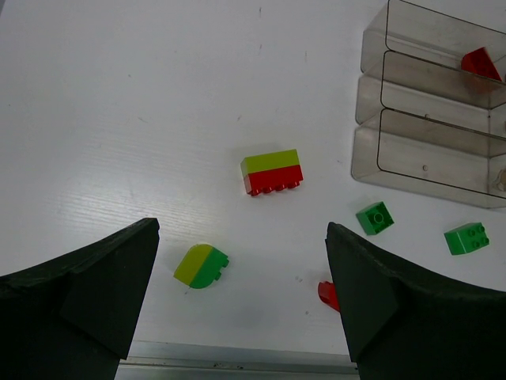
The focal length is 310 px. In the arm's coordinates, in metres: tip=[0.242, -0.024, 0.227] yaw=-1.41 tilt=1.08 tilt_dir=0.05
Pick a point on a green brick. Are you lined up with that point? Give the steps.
Green brick: pixel (468, 237)
Spot straight below the gripper: (207, 241)
Offset right in the picture ≈ 0.344 m
Offset up in the picture ≈ 0.010 m
Picture right, in the arm's axes = (cos(yaw), sin(yaw)) = (cos(-1.41), sin(-1.41)) = (0.160, -0.987)
Picture up, in the arm's axes = (-sin(yaw), cos(yaw)) = (0.987, 0.160)
Move = offset right * picture right + offset up * picture up = 0.344 * (0.160, -0.987) + 0.010 * (0.987, 0.160) = (0.065, -0.338) m
New position = tip + move = (0.242, -0.024) + (0.065, -0.338) = (0.307, -0.362) m
Distance to move = sqrt(0.065^2 + (-0.338)^2) = 0.344 m
Lined up (within 0.02 m)? 0.344 >= 0.02, so no
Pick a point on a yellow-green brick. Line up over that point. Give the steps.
Yellow-green brick: pixel (277, 160)
Spot straight below the gripper: (207, 241)
Offset right in the picture ≈ 0.074 m
Offset up in the picture ≈ 0.093 m
Picture right, in the arm's axes = (cos(yaw), sin(yaw)) = (cos(-1.41), sin(-1.41)) = (0.160, -0.987)
Picture up, in the arm's axes = (-sin(yaw), cos(yaw)) = (0.987, 0.160)
Move = offset right * picture right + offset up * picture up = 0.074 * (0.160, -0.987) + 0.093 * (0.987, 0.160) = (0.104, -0.058) m
New position = tip + move = (0.242, -0.024) + (0.104, -0.058) = (0.346, -0.082) m
Distance to move = sqrt(0.104^2 + (-0.058)^2) = 0.119 m
Lined up before the move (within 0.02 m)? 0.119 >= 0.02, so no
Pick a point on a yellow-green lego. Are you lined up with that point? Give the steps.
Yellow-green lego: pixel (202, 263)
Spot straight below the gripper: (207, 241)
Offset right in the picture ≈ -0.007 m
Offset up in the picture ≈ -0.023 m
Picture right, in the arm's axes = (cos(yaw), sin(yaw)) = (cos(-1.41), sin(-1.41)) = (0.160, -0.987)
Picture up, in the arm's axes = (-sin(yaw), cos(yaw)) = (0.987, 0.160)
Move = offset right * picture right + offset up * picture up = -0.007 * (0.160, -0.987) + (-0.023) * (0.987, 0.160) = (-0.024, 0.003) m
New position = tip + move = (0.242, -0.024) + (-0.024, 0.003) = (0.218, -0.021) m
Distance to move = sqrt((-0.024)^2 + 0.003^2) = 0.024 m
Lined up (within 0.02 m)? 0.024 >= 0.02, so no
